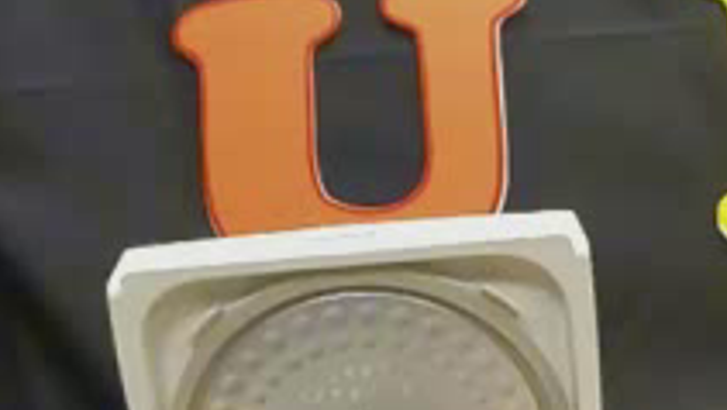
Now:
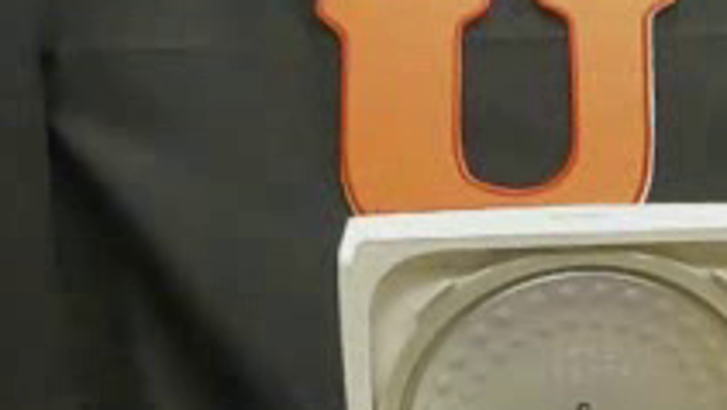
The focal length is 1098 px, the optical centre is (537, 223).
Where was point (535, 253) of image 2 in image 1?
[297, 276]
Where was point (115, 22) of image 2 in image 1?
out of view
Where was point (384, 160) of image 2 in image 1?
[243, 185]
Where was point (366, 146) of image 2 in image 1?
[227, 172]
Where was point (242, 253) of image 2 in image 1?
hidden
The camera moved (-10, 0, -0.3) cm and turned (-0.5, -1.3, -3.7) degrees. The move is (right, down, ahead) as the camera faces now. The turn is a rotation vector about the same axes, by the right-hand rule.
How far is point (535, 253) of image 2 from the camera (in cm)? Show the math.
In image 1: (297, 276)
Lens distortion: too large to triangulate
Depth by eye ≈ 50.3 cm
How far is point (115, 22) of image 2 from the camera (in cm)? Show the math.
In image 1: out of view, so can't triangulate
Depth by eye ≈ 99.4 cm
